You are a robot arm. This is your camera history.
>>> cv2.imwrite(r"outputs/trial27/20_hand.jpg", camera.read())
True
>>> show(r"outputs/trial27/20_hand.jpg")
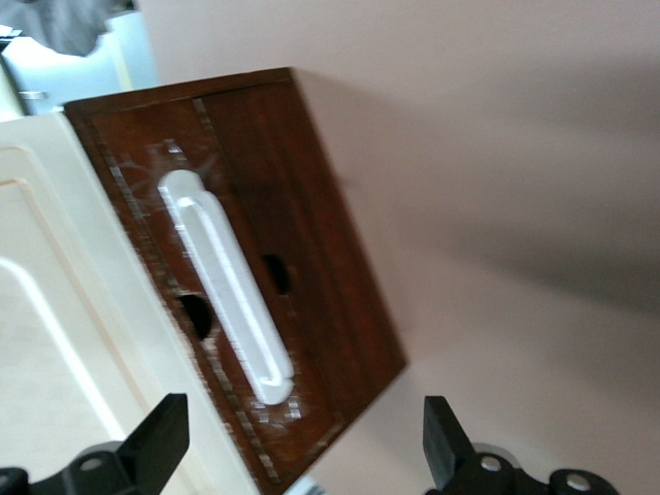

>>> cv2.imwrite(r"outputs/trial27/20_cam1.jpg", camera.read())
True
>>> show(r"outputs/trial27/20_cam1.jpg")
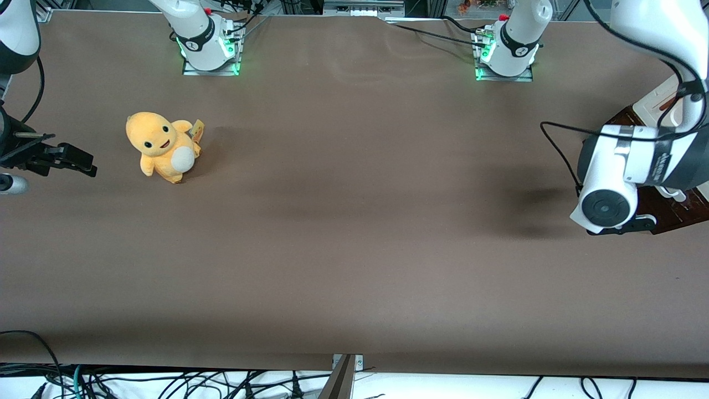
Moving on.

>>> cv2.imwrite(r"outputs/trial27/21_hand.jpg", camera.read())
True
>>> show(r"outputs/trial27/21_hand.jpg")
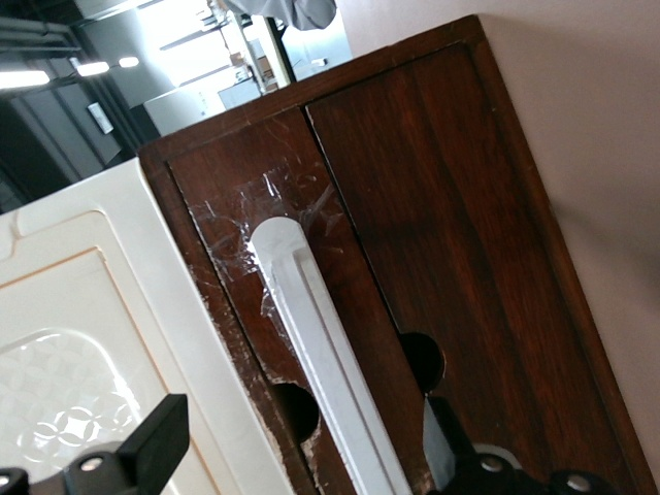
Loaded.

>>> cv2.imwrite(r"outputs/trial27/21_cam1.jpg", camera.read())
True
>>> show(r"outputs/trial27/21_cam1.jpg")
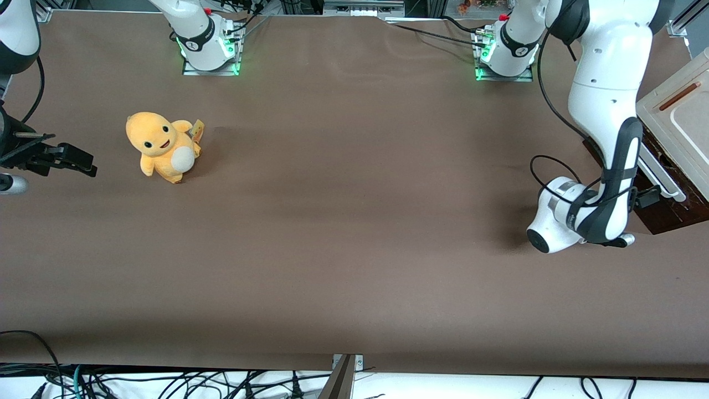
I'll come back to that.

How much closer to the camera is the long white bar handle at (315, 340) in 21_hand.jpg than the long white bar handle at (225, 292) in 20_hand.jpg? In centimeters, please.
10.8 centimeters
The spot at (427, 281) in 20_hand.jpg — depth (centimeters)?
39.9 centimeters
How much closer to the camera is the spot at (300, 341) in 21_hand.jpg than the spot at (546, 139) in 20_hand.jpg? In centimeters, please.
6.2 centimeters
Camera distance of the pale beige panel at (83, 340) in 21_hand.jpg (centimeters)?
22.5 centimeters
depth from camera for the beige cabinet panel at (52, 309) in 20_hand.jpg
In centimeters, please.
25.6 centimeters
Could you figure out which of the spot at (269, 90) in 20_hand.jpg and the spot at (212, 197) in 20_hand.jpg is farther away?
the spot at (269, 90) in 20_hand.jpg
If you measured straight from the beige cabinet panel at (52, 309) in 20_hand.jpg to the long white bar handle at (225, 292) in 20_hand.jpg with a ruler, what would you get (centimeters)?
11.2 centimeters
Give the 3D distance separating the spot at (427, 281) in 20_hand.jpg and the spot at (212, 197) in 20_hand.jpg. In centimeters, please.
22.1 centimeters
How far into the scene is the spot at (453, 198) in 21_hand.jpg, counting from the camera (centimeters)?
23.5 centimeters
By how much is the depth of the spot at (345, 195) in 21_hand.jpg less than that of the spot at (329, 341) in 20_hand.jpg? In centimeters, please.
17.0 centimeters
